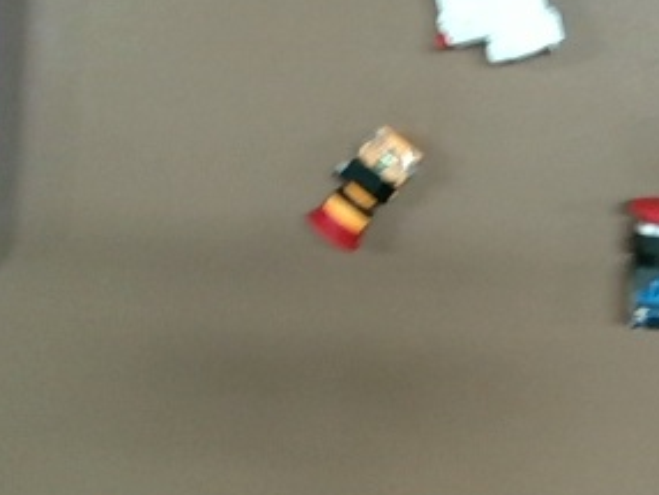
Please verify whether the lens is less than 40 inches from pixel [595, 127]. Answer yes or no.
Yes
Give me the depth of pixel [123, 79]. A rough figure will do.
24 inches
Camera-to-pixel [524, 35] range? A rough figure will do.
20 inches
Range to pixel [33, 235]? A rough figure will do.
26 inches
Camera-to-pixel [291, 385] range? A rough figure will do.
24 inches
Checking: how far is pixel [291, 424] from my camera right now? A rough figure will do.
25 inches
Tell me how far into the scene pixel [480, 97] sits, measured from the camera. A rough figure will do.
22 inches
